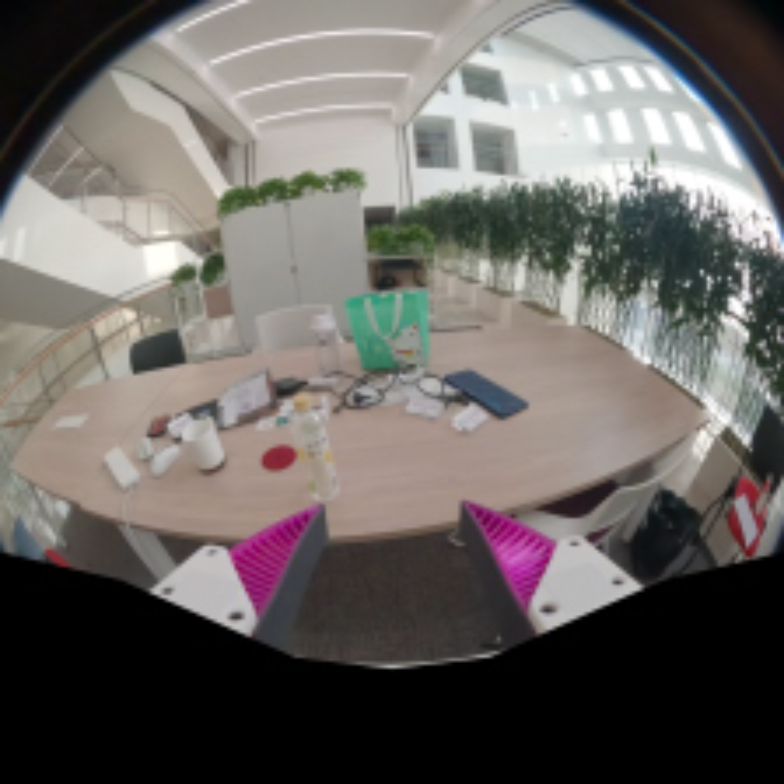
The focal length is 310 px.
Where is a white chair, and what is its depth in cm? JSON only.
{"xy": [617, 512], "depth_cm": 38.9}
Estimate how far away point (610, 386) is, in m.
0.858
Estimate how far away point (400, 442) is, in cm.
71.6
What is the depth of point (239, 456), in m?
0.692
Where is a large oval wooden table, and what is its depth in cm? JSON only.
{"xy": [386, 474], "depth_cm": 62.6}
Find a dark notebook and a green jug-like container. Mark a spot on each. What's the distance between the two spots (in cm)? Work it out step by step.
Dark notebook: at (488, 393), depth ≈ 86.5 cm
Green jug-like container: at (386, 330), depth ≈ 100.5 cm
Difference across the image ≈ 36.3 cm
Depth difference = 100.5 - 86.5 = 14.0 cm
Distance = √(difference across the image² + depth difference²) = √(36.3² + 14.0²) = 38.9 cm
